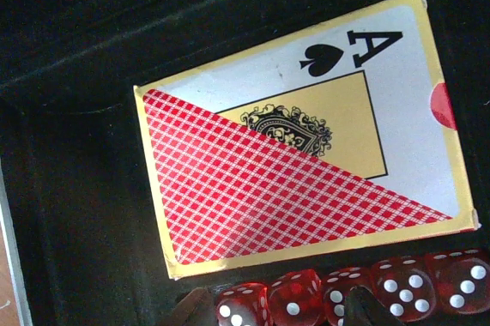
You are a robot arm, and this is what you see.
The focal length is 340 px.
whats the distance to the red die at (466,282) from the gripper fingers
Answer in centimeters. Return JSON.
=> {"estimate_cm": 5.1}
